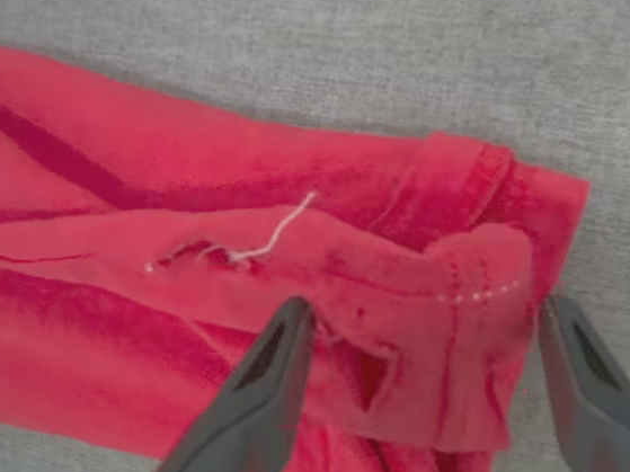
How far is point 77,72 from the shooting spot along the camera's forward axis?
0.174m

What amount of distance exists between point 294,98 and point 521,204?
67 mm

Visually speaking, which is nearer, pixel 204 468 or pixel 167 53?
pixel 204 468

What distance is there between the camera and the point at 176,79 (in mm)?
166

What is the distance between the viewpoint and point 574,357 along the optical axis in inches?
3.35

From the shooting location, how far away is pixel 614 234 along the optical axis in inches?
4.91

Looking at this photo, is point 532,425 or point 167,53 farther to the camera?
point 167,53

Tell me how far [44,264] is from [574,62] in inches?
6.15

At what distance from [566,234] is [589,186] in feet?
0.043

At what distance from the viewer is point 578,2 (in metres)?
0.127

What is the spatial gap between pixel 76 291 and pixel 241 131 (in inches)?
2.69

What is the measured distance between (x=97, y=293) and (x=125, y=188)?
31 mm

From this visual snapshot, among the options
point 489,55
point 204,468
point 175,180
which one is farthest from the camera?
point 175,180

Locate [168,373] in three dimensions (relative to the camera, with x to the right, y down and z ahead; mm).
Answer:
(-40, 38, 165)

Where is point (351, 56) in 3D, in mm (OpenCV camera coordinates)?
(10, -48, 147)

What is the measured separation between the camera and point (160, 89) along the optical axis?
0.167 metres

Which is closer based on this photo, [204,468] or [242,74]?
[204,468]

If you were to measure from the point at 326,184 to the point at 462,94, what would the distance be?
0.137ft

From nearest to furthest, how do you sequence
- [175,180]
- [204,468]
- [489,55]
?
[204,468] < [489,55] < [175,180]

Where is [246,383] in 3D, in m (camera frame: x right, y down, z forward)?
(-0.010, 0.022, 0.088)

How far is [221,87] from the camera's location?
160 millimetres

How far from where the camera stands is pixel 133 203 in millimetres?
168

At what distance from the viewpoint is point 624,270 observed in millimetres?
124
